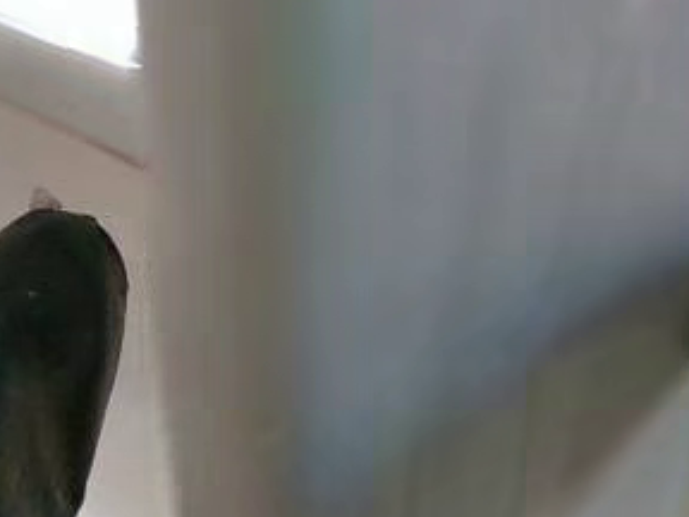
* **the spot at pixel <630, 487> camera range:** 11.0 cm
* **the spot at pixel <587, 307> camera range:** 8.6 cm
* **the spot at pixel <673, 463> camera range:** 11.3 cm
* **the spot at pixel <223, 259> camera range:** 6.9 cm
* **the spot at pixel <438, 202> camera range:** 6.8 cm
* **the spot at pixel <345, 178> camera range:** 6.4 cm
